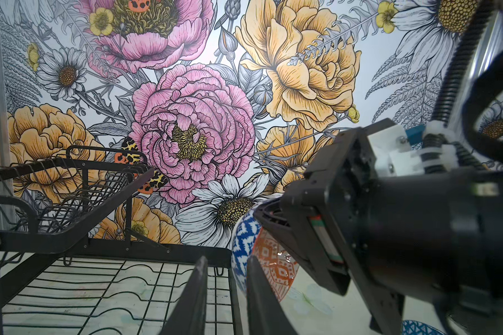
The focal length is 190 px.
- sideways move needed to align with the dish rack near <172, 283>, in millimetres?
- left 124 millimetres
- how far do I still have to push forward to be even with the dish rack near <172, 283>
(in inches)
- 7.6 inches
